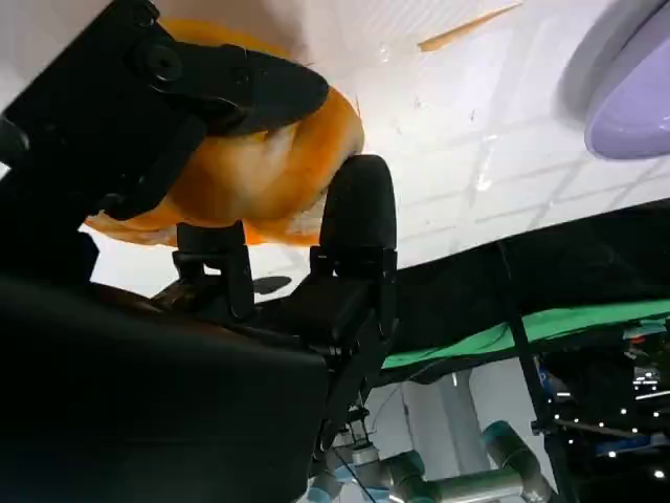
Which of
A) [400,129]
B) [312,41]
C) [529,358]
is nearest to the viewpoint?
[312,41]

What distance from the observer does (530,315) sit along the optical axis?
65.4 centimetres

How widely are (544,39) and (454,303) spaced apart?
51.0cm

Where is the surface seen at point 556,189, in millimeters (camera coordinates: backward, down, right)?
(-357, -54, 194)

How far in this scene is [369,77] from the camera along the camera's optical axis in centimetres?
19.7

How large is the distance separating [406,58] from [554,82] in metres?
0.090

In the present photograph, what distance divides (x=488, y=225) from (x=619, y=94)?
0.193m

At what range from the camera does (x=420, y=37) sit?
7.06 inches

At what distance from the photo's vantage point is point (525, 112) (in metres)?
0.240

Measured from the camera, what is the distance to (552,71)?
211 millimetres

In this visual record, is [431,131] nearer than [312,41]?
No

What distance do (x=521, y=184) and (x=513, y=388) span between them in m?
0.989

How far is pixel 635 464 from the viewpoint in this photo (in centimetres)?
266.6

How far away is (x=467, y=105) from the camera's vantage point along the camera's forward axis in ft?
0.746

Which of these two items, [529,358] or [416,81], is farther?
[529,358]

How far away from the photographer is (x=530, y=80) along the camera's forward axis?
0.703ft

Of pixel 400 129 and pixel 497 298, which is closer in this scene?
pixel 400 129

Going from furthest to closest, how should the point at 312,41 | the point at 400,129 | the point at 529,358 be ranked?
the point at 529,358 > the point at 400,129 > the point at 312,41

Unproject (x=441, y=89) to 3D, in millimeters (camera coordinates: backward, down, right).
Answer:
(-213, -84, 56)

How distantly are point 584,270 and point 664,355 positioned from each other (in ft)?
5.704

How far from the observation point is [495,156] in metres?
0.284

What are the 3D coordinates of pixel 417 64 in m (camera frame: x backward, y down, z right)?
(-0.195, -0.089, 0.039)

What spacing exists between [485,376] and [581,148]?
101.4 centimetres
